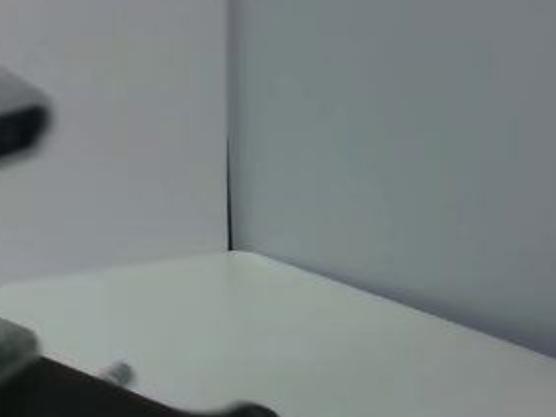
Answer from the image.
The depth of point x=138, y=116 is 95.4 cm.
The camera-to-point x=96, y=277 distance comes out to 93.9 cm.
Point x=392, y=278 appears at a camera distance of 86.9 cm.
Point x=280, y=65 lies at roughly 94.3 cm from the camera.
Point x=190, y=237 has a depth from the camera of 100.2 cm.
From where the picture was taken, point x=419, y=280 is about 84.4 cm away.
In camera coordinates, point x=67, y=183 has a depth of 93.0 cm.
